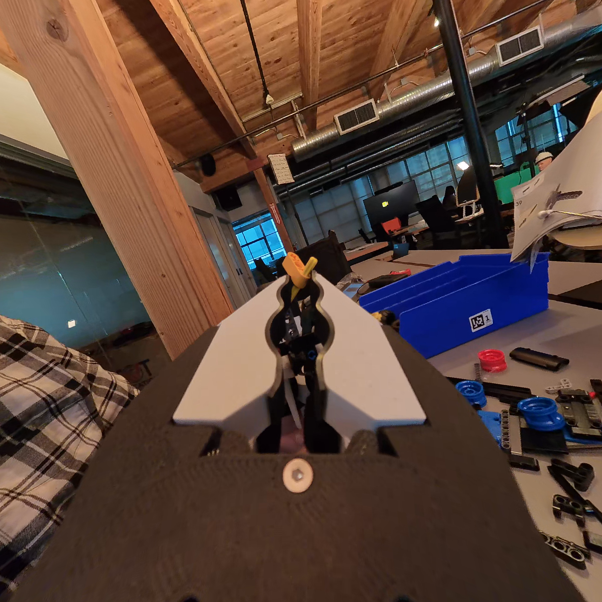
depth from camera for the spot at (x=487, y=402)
around 31.3 cm
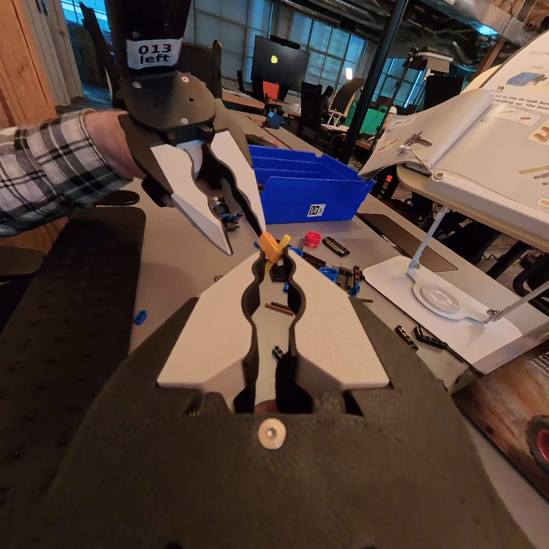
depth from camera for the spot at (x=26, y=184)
around 24.3 cm
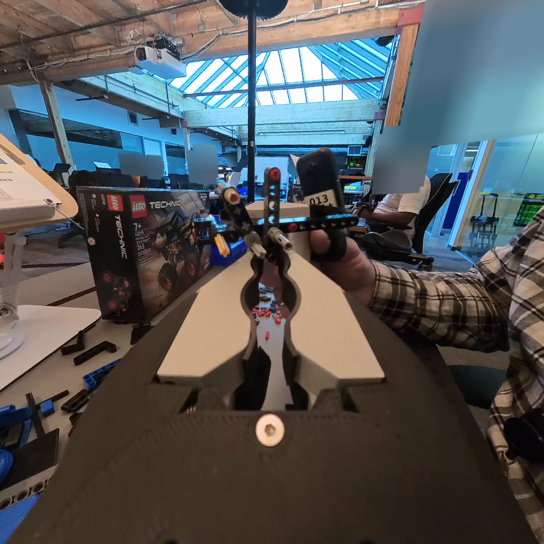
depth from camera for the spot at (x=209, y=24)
around 365.7 cm
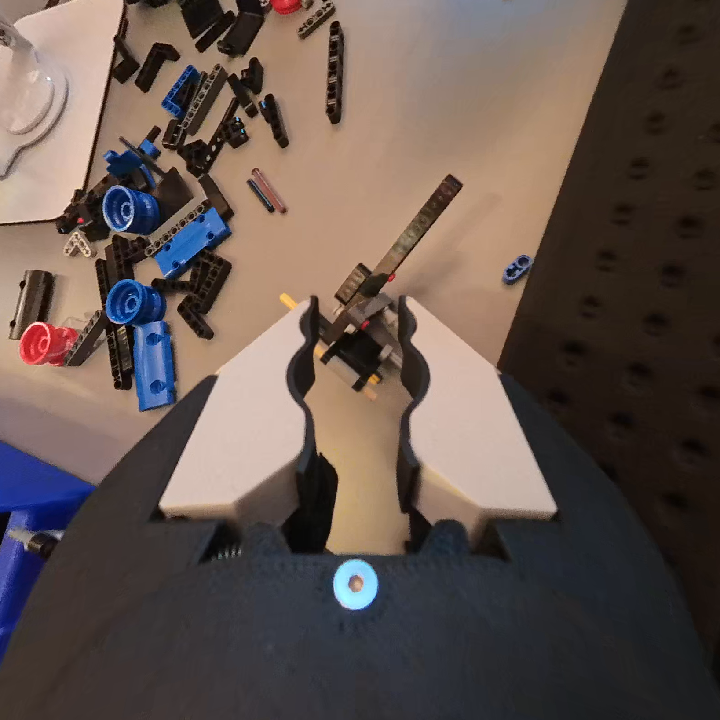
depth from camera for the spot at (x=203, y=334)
around 22.2 cm
